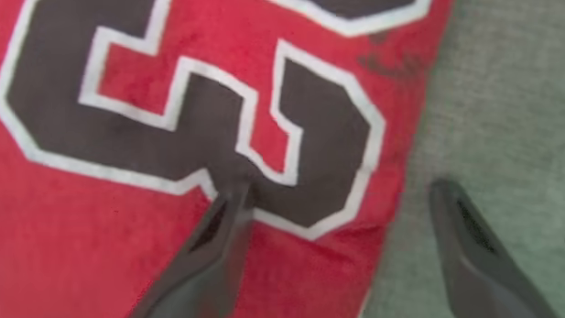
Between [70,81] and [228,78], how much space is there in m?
0.038

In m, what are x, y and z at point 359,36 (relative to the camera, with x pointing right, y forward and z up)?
(0.015, 0.085, 0.024)

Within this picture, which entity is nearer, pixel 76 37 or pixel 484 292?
pixel 484 292

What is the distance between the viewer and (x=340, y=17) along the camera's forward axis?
0.085m

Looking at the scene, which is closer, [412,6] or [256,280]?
[412,6]

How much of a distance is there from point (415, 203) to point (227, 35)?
56 millimetres

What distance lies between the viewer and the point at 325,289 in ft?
0.350

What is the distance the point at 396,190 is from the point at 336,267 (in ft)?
0.078

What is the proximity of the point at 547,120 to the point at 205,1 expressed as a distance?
76mm

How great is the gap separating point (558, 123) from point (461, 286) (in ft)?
0.128

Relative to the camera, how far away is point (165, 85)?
10.7 cm

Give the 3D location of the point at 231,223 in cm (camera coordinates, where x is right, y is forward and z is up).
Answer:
(-1.0, 9.1, -1.3)

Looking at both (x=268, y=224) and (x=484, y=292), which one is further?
(x=268, y=224)

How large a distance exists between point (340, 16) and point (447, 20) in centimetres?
2.2

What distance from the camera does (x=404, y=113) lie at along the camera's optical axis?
90mm

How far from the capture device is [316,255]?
0.345ft

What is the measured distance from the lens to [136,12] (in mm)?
105

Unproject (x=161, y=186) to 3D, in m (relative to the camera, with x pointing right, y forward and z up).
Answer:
(-0.029, 0.113, -0.007)

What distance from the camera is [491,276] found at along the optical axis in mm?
74

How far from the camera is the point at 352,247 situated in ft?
0.336

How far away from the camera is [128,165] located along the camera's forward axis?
0.374 feet
